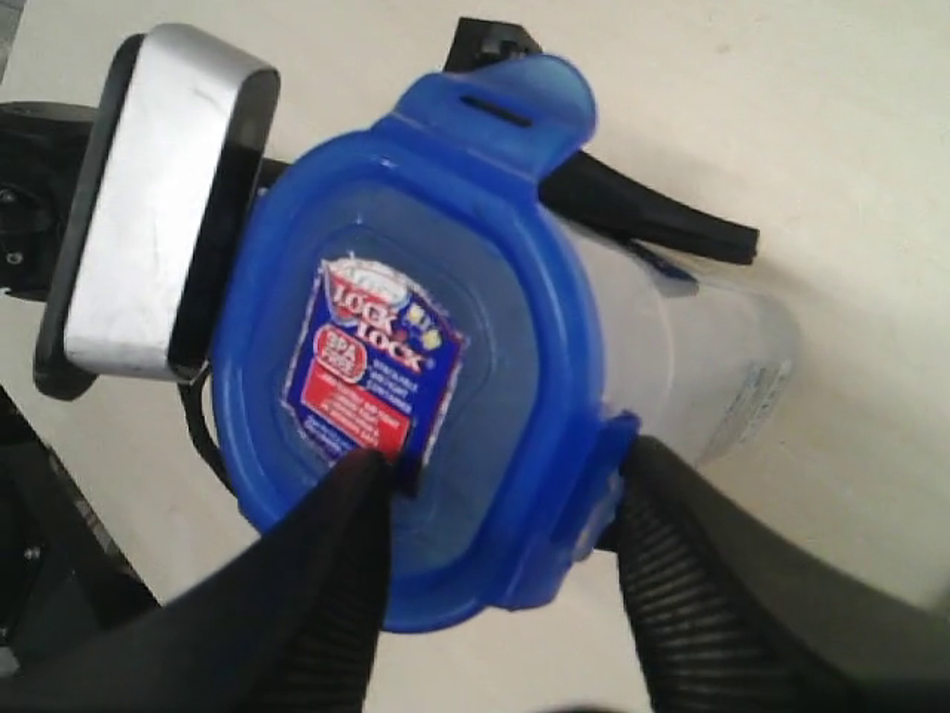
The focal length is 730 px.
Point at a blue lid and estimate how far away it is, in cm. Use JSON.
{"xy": [410, 315], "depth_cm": 11.1}
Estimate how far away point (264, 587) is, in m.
0.074
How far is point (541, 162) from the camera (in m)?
0.106
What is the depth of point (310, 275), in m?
0.124
